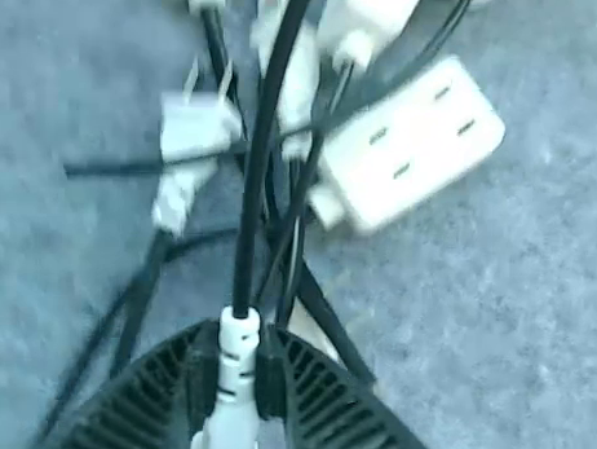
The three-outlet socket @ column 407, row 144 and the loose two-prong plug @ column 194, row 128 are 0.064 m apart.
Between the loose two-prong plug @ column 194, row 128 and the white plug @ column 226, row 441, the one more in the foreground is the white plug.
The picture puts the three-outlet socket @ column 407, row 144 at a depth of 0.170 m.
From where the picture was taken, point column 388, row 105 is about 0.172 m away.
